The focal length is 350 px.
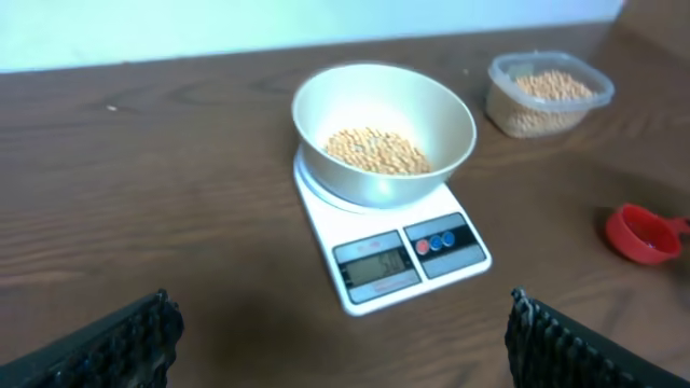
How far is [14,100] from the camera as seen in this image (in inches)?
16.79

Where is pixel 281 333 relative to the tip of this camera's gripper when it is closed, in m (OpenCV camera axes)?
(-0.052, 0.078, 0.185)

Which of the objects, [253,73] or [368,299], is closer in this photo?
[368,299]

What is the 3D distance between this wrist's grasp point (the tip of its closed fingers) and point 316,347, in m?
0.203

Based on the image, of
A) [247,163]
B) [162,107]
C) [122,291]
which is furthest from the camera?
[162,107]

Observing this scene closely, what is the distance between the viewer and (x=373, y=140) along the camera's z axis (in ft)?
1.260

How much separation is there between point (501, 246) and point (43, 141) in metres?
0.514

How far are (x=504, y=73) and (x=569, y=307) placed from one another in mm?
327

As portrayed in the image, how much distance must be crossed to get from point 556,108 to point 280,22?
0.421 m

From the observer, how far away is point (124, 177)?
367 mm

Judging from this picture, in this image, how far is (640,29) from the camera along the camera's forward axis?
82.6cm

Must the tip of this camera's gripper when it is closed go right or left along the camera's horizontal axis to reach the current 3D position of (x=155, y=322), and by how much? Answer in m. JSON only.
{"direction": "left", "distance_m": 0.045}

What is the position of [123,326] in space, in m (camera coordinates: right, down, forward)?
(-0.047, 0.028, 0.073)

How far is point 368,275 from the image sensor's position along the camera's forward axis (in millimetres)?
305

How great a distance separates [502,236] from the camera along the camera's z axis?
1.222ft

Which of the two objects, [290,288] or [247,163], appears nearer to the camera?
[290,288]

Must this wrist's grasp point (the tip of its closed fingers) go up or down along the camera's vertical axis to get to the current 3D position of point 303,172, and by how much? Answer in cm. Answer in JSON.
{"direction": "up", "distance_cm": 5.5}

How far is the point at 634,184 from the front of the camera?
1.487 ft

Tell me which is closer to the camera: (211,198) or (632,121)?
(211,198)

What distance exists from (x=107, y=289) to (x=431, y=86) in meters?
0.353

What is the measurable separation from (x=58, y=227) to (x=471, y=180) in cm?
43.2

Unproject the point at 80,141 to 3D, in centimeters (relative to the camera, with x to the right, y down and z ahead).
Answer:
(-30.5, -6.0, 39.4)

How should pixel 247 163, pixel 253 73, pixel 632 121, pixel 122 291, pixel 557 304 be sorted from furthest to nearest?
pixel 632 121, pixel 253 73, pixel 247 163, pixel 557 304, pixel 122 291

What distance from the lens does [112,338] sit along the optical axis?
6.9cm

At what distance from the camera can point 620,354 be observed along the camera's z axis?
0.218 ft

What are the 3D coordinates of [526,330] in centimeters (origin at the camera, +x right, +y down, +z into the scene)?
(4.4, 3.4, 8.7)

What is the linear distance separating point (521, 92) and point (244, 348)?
417 mm
